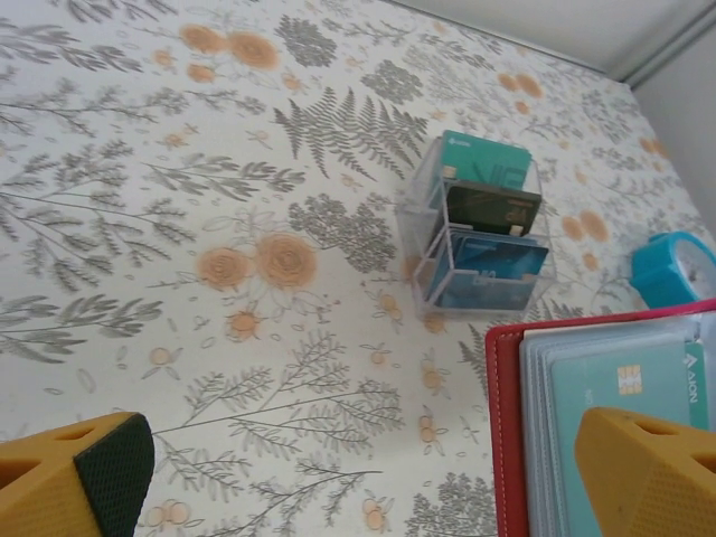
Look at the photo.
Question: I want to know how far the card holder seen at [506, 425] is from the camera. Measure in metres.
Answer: 0.17 m

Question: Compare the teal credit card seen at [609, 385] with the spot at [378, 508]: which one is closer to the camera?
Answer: The teal credit card seen at [609, 385]

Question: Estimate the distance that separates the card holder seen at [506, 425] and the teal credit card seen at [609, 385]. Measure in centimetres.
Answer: 4 cm

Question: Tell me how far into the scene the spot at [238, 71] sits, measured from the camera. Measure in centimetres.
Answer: 35 cm

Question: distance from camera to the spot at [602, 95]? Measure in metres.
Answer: 0.64 m

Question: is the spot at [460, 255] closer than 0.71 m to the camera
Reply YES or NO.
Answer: YES

